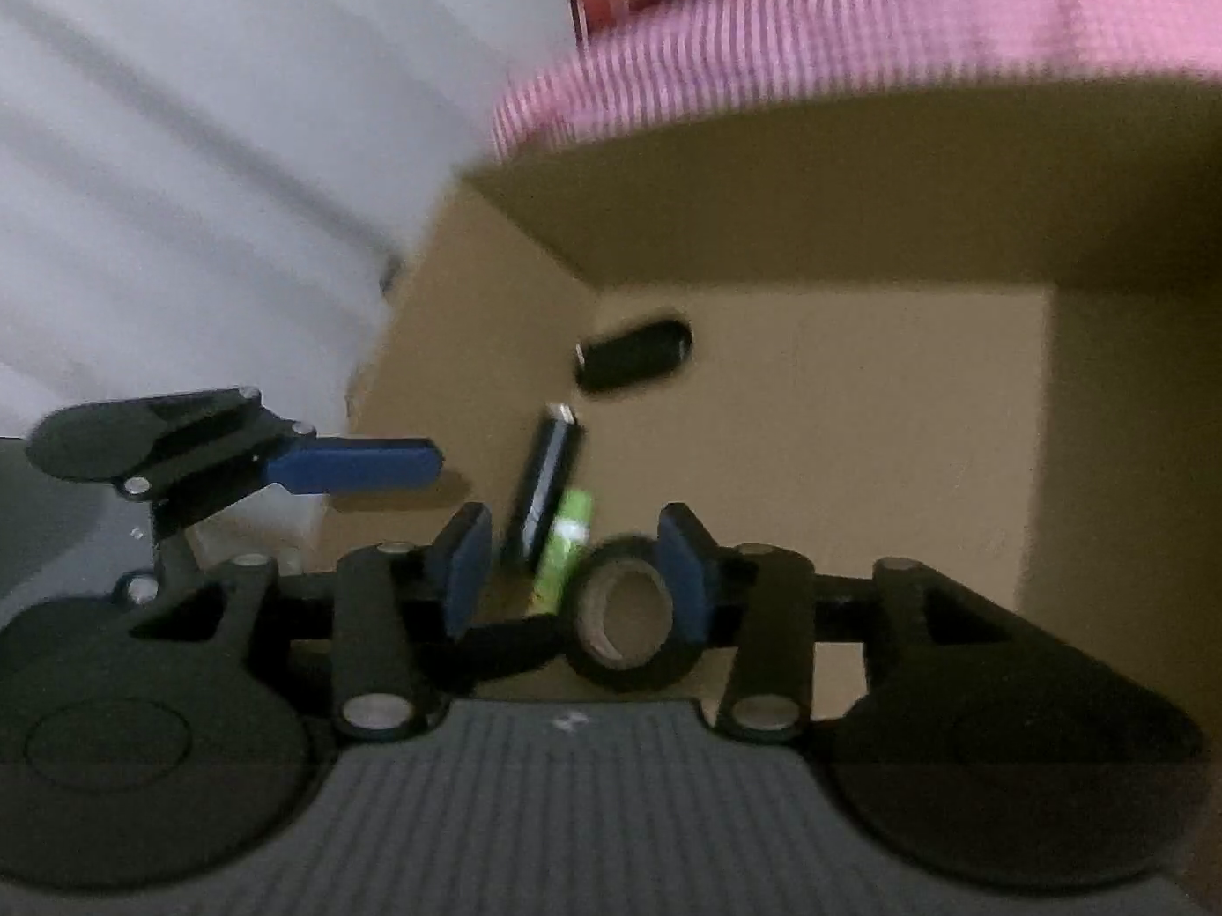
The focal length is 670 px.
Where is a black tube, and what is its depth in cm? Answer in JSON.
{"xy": [549, 484], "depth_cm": 30.4}
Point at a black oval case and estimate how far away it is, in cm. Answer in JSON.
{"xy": [634, 351], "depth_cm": 31.2}
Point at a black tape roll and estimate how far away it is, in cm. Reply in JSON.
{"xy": [622, 622], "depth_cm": 26.4}
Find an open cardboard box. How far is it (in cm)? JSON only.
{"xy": [1136, 441], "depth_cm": 17.2}
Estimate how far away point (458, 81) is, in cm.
130.0
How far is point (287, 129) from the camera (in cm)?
110.8
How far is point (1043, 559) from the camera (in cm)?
18.2
